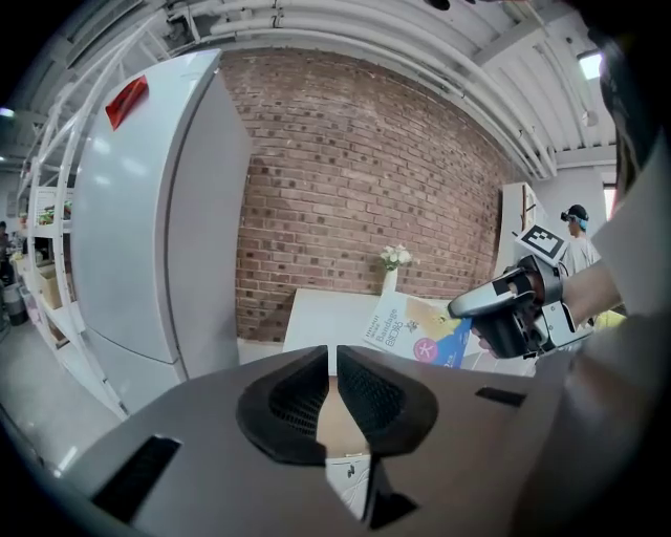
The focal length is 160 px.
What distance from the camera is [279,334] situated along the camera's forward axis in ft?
3.111

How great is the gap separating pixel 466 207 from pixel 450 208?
8.37 inches

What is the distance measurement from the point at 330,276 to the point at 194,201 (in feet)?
2.425

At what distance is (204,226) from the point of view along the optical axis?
1.402 ft

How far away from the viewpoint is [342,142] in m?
0.788

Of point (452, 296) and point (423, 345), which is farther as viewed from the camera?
point (452, 296)

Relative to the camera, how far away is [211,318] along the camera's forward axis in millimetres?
525

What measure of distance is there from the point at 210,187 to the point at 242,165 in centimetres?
29.7

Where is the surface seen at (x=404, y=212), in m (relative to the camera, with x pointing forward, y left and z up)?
(0.942, -0.455, 0.378)

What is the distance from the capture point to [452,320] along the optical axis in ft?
0.523

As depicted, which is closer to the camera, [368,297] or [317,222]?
[317,222]

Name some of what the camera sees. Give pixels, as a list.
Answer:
- tall fridge (147, 210)

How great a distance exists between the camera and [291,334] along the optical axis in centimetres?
46.3

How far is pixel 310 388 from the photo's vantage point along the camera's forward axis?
0.273 feet

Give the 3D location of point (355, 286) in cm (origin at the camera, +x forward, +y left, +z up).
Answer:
(97.8, -13.7, -10.3)

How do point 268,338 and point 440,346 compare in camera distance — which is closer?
point 440,346

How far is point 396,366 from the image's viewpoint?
7.1 centimetres

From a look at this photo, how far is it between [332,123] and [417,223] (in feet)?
2.771
